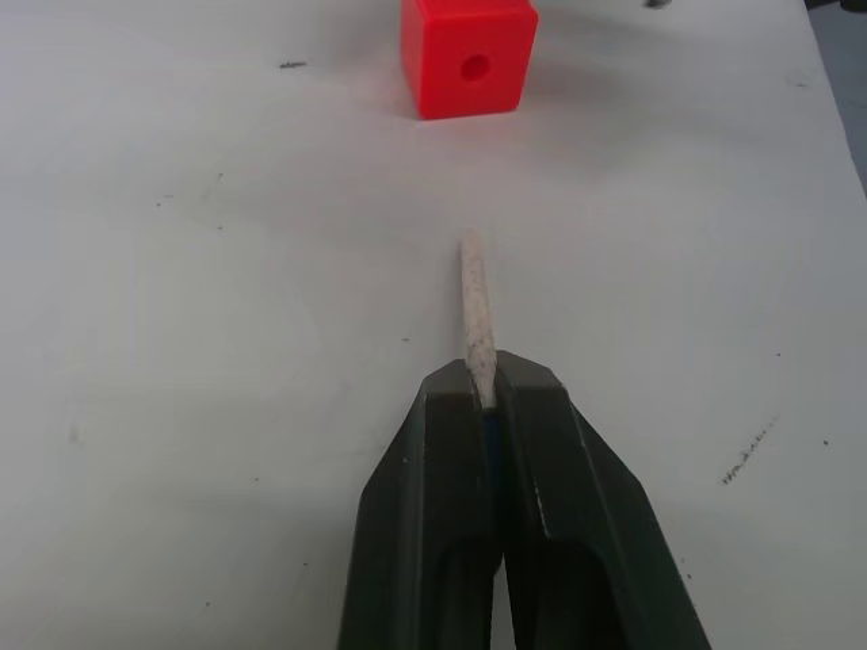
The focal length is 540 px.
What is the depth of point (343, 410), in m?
0.099
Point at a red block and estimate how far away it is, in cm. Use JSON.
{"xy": [468, 56], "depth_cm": 13.2}
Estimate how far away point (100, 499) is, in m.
0.089
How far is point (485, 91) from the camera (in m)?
0.140
